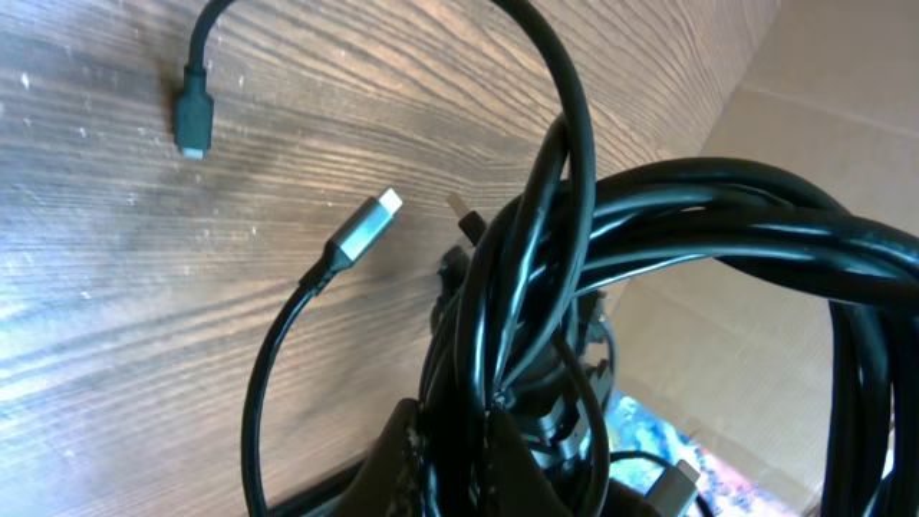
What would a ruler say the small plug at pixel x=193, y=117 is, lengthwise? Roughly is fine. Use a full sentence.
The estimated length of the small plug at pixel x=193, y=117 is 32 millimetres.
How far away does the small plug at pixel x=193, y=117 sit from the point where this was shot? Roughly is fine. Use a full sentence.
From the viewpoint of this photo, the small plug at pixel x=193, y=117 is 172 millimetres away.
